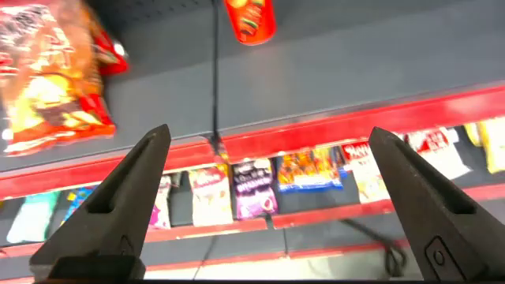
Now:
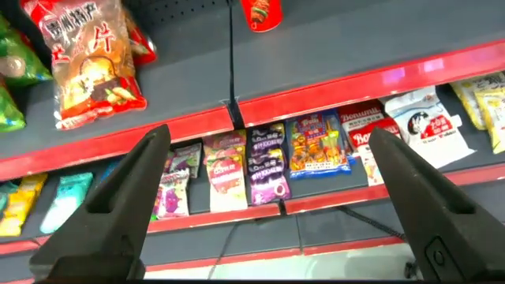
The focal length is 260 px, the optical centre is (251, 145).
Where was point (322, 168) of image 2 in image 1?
[312, 183]
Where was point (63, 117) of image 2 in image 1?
[14, 141]
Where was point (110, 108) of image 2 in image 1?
[71, 133]
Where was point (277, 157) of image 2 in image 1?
[265, 167]
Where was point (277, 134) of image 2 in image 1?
hidden
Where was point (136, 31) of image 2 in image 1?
[102, 36]
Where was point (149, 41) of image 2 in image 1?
[119, 47]
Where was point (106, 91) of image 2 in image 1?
[64, 115]
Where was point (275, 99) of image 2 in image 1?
[265, 136]
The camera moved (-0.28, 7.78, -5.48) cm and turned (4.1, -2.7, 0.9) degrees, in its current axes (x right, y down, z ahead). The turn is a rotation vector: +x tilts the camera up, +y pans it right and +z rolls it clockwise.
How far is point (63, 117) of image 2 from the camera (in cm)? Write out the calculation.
In image 1: (14, 141)
Lens distortion: small
Without the rotation = (14, 141) rotated by (-4.1, 2.7, -0.9) degrees = (35, 163)
Parallax in y = 163 - 117 = 46 px
Pixels from centre = 163 - 145 = 18 px
Depth = (focal length · move down - pixels from centre · move ahead) / parallax = (260 · 7.78 - 18 · (-5.48)) / 46 = (2022.8 - (-98.64)) / 46 = 2121.44 / 46 = 46.1 cm
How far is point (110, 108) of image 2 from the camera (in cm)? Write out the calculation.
In image 1: (71, 133)
Lens distortion: small
Without the rotation = (71, 133) rotated by (-4.1, 2.7, -0.9) degrees = (89, 154)
Parallax in y = 154 - 108 = 46 px
Pixels from centre = 154 - 145 = 9 px
Depth = (focal length · move down - pixels from centre · move ahead) / parallax = (260 · 7.78 - 9 · (-5.48)) / 46 = (2022.8 - (-49.32)) / 46 = 2072.12 / 46 = 45.0 cm
